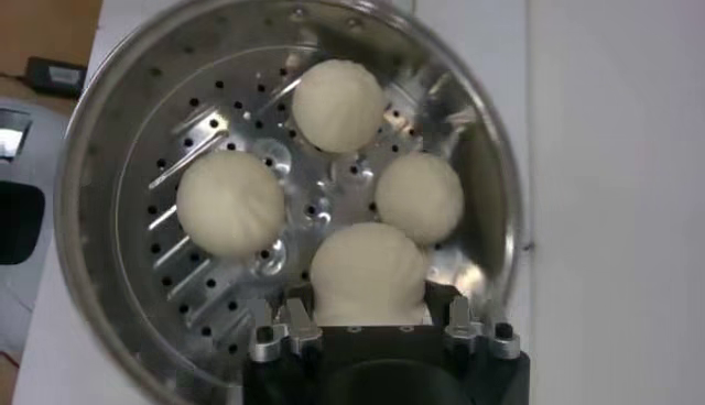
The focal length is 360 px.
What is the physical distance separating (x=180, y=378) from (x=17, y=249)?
0.81 m

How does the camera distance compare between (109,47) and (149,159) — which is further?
(109,47)

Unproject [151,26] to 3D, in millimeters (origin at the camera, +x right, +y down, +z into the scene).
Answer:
(-123, -110, 217)

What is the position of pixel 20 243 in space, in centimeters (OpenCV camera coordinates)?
(-71.2, 7.3, 76.3)

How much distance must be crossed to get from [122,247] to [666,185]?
738 mm

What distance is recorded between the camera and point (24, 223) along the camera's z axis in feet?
2.51

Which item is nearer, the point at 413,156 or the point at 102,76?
the point at 102,76

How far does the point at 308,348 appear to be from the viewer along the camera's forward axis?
0.15 meters

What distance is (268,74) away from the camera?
30.6 centimetres

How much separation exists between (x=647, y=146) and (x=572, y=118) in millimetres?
150

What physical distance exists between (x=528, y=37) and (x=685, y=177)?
343 mm

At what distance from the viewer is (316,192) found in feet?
0.98

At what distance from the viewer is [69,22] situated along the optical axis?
3.456 ft

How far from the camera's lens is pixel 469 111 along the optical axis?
0.29 metres

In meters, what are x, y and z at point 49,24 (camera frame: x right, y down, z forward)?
(-0.884, -0.532, 1.039)

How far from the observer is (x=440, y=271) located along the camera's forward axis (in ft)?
1.00

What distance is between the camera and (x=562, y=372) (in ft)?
1.60

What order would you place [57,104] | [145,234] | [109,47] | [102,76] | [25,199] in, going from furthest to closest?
[57,104], [25,199], [109,47], [145,234], [102,76]

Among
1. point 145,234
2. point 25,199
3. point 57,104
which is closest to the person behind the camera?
point 145,234

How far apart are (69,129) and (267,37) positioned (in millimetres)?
159

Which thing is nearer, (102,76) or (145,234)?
(102,76)

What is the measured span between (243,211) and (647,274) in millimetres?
614

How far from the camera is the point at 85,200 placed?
8.29 inches
